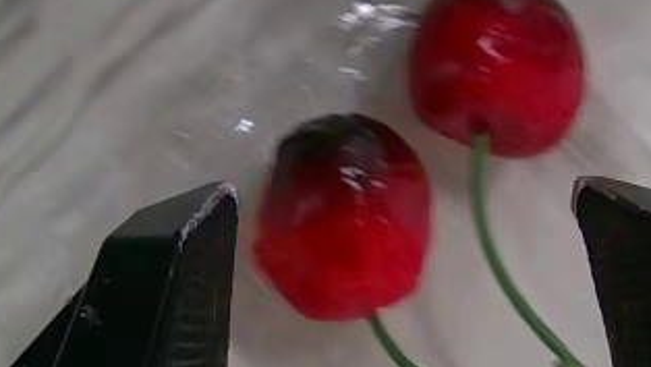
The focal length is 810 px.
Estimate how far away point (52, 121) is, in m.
0.126
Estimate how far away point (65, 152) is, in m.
0.126
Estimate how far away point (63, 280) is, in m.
0.124
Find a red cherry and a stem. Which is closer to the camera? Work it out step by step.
Red cherry: at (345, 212), depth ≈ 11.0 cm
Stem: at (477, 202), depth ≈ 14.0 cm
Comparison: 11.0 < 14.0
Closer to the camera: red cherry
